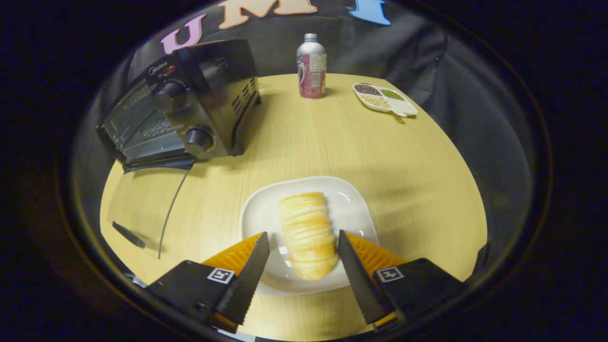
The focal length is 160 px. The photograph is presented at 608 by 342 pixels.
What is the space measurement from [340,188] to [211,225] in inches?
6.58

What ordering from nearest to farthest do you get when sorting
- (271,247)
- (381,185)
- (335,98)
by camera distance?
(271,247), (381,185), (335,98)

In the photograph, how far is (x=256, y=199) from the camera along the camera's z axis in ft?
0.566

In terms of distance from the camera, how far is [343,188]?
0.182 m

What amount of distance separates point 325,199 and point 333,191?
0.017 meters

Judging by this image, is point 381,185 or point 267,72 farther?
point 267,72

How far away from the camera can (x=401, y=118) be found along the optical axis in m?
0.302

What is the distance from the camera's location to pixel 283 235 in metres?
0.154

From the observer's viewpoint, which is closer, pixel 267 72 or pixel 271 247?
pixel 271 247

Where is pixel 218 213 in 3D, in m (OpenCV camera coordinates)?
(-0.110, 0.052, 0.165)

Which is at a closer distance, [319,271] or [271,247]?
[319,271]

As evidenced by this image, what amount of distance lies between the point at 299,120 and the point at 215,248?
0.885 ft

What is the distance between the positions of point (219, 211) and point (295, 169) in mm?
117

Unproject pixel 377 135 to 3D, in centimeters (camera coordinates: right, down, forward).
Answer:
(12.7, -8.7, 25.5)

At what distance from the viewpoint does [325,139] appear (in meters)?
0.242

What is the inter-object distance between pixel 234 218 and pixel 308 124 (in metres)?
0.212

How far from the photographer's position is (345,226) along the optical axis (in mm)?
158

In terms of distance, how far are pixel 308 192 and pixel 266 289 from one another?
0.135m

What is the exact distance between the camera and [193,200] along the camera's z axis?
17.3 centimetres

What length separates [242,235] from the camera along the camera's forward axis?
14.4 cm

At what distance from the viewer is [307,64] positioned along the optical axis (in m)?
0.245

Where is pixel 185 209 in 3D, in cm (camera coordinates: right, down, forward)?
(-17.1, 5.1, 16.5)

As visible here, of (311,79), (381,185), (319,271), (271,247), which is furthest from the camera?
(311,79)
